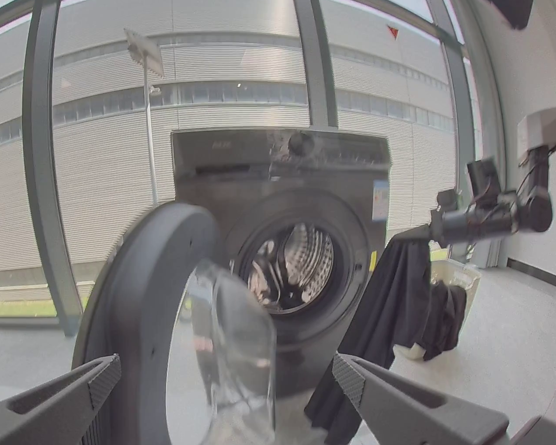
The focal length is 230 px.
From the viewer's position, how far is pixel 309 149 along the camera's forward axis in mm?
537

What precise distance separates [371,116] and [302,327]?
4.314ft

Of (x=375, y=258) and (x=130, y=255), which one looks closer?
(x=130, y=255)

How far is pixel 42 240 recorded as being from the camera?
71.4 centimetres

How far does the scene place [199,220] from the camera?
279 millimetres

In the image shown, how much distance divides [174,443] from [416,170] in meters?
1.897

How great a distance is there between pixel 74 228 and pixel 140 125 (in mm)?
649

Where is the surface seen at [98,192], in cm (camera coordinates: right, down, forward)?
(-88.4, -17.4, 91.3)

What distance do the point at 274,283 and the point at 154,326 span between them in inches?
30.38

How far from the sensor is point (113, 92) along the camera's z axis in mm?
871

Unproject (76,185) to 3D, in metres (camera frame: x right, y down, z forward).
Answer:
(-1.002, -0.218, 0.862)

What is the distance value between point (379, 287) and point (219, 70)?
1186 millimetres

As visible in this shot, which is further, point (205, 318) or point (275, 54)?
point (275, 54)

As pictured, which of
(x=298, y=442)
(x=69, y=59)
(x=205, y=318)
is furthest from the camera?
(x=69, y=59)

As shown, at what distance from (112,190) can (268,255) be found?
2.744 feet

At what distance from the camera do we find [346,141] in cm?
58.0

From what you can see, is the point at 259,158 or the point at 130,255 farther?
the point at 259,158

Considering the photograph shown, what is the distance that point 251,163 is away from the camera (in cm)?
49.6

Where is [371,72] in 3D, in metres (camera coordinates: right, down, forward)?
(0.633, -0.948, 1.321)

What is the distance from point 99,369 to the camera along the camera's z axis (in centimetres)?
6.2

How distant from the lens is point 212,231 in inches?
13.18

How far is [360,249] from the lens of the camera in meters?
0.660

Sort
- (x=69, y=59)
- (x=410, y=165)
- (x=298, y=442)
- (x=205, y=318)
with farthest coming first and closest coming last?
(x=410, y=165), (x=69, y=59), (x=298, y=442), (x=205, y=318)
